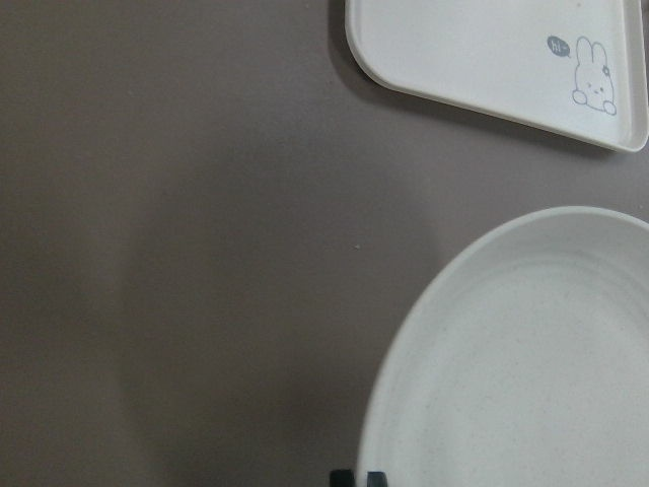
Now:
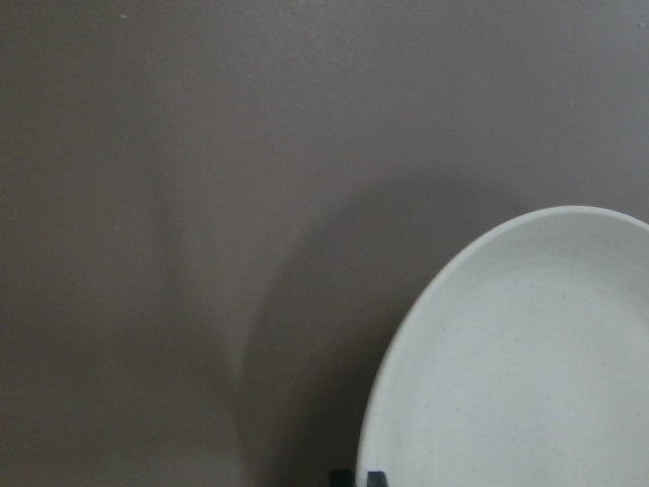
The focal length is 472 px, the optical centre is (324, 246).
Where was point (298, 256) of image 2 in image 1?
hidden
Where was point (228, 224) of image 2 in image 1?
hidden
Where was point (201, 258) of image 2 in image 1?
hidden
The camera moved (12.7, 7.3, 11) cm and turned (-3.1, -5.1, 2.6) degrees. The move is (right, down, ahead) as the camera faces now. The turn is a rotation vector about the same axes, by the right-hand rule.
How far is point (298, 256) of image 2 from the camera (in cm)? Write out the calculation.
In image 1: hidden, so can't triangulate
Depth by eye ≈ 18.4 cm
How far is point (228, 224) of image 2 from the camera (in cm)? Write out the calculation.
In image 1: hidden, so can't triangulate
Depth by eye ≈ 17.5 cm
